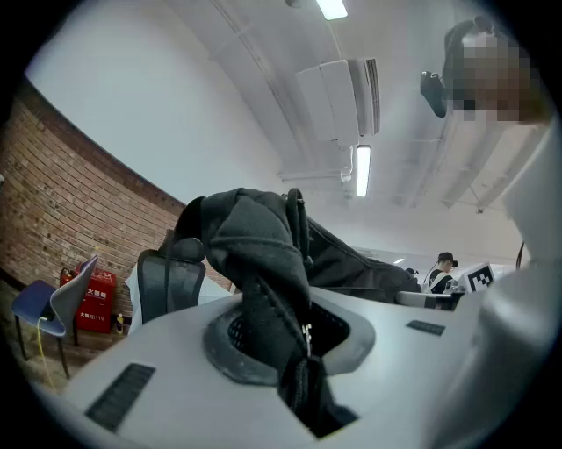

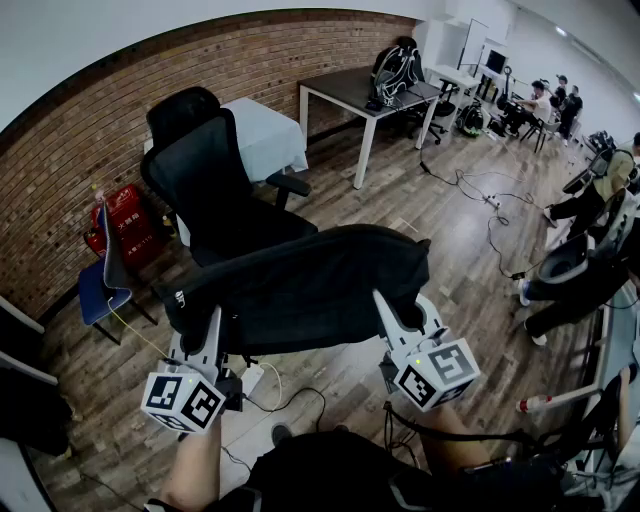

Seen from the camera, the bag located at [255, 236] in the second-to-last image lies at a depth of 0.09 meters.
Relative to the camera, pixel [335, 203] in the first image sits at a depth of 3.33 meters.
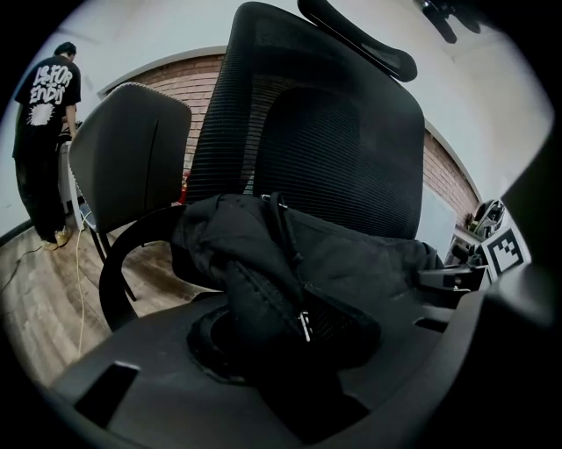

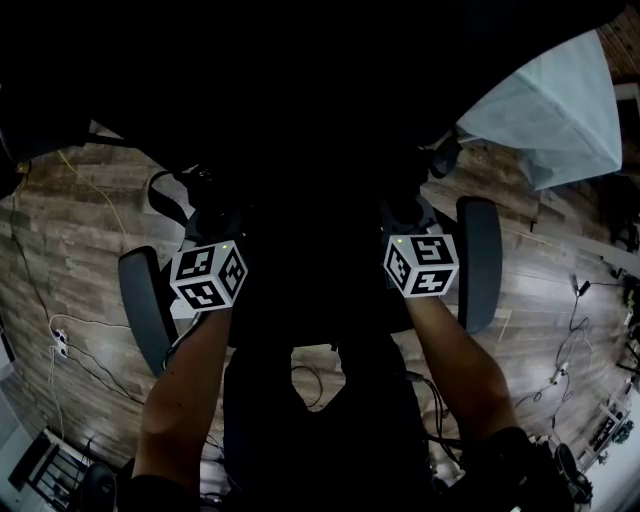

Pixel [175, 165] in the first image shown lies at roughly 0.97 meters from the camera.
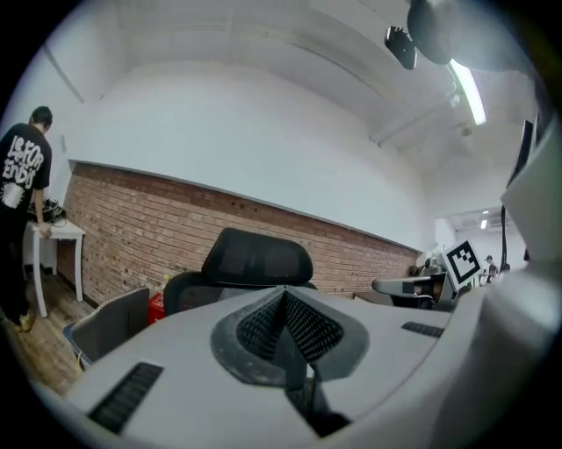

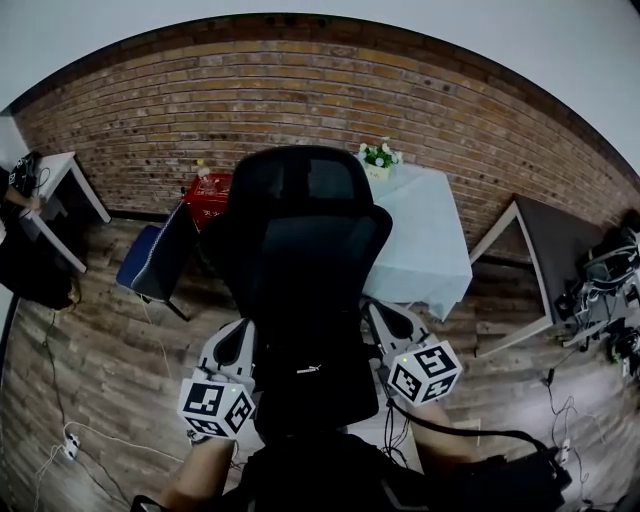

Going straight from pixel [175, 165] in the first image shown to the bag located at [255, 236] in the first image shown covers 1.40 meters.
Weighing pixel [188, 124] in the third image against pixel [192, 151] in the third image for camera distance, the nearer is pixel [188, 124] in the third image.
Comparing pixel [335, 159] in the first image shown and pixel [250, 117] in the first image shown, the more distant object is pixel [335, 159] in the first image shown.
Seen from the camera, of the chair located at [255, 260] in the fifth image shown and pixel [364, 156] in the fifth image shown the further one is pixel [364, 156] in the fifth image shown.
